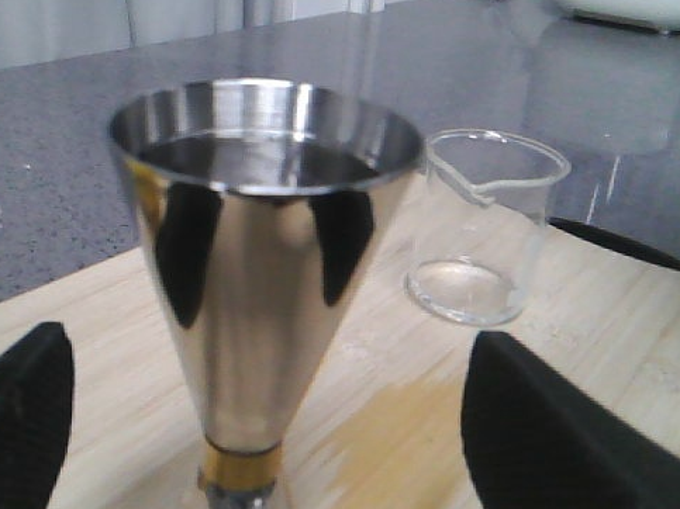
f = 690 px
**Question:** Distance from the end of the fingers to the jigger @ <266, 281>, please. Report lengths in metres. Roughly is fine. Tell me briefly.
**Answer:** Measured at the fingertips, my distance to the jigger @ <266, 281> is 0.03 metres.

